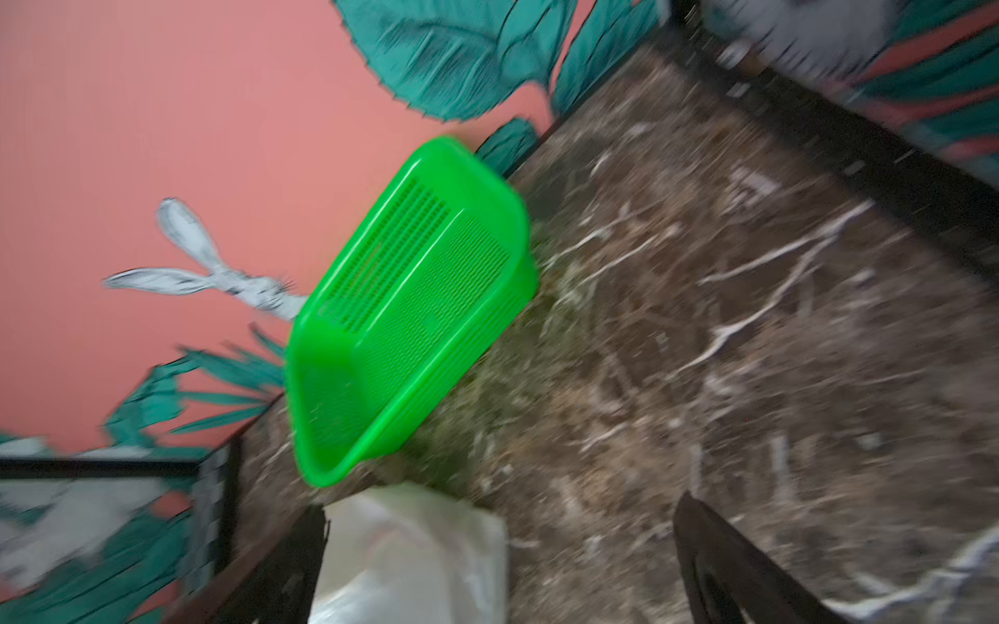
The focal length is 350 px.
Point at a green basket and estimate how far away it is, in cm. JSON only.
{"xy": [428, 282], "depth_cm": 51.6}
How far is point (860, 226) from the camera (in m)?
0.26
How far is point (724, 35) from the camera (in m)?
0.40
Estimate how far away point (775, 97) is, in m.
0.33
